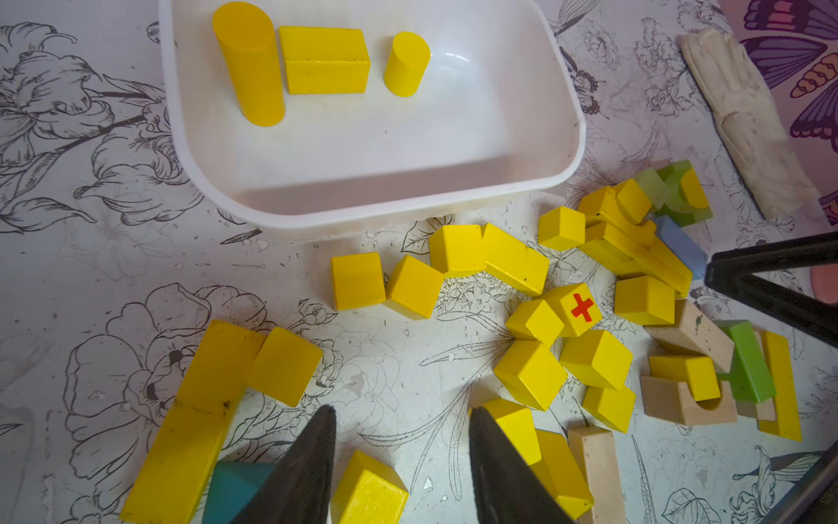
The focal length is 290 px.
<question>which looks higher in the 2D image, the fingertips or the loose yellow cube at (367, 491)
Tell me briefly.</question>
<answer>In the 2D image, the fingertips appear higher than the loose yellow cube at (367, 491).</answer>
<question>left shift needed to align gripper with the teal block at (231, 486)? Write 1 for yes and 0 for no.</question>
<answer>1</answer>
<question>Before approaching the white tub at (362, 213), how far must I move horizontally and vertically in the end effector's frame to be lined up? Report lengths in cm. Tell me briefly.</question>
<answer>It's 2.1 cm left and 4.0 cm up.</answer>
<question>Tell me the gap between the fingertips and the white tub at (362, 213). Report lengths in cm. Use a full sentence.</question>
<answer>Distance from the claw tips to the white tub at (362, 213) is estimated at 8.9 cm.</answer>
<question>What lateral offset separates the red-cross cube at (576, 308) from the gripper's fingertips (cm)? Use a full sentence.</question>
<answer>With respect to the gripper tips, the lateral displacement of the red-cross cube at (576, 308) is 12.5 cm right.</answer>
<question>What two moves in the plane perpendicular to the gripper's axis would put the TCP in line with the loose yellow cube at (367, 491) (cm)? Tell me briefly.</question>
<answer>The gripper should go 1.9 cm left and 8.3 cm down.</answer>
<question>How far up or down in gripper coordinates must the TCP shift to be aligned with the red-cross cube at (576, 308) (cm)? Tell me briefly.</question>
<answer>Go 4.0 cm down.</answer>
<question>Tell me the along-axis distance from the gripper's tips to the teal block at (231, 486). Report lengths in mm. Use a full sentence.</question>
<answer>In the pointing direction, the distance still to close between the jaws and the teal block at (231, 486) is 22 mm.</answer>
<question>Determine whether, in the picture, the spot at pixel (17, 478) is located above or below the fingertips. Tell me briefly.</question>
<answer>The spot at pixel (17, 478) appears below the fingertips in the picture.</answer>
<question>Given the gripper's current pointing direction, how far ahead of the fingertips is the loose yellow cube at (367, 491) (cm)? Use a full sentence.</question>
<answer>The remaining forward travel before the fingers are even with the loose yellow cube at (367, 491) is 2.2 cm.</answer>
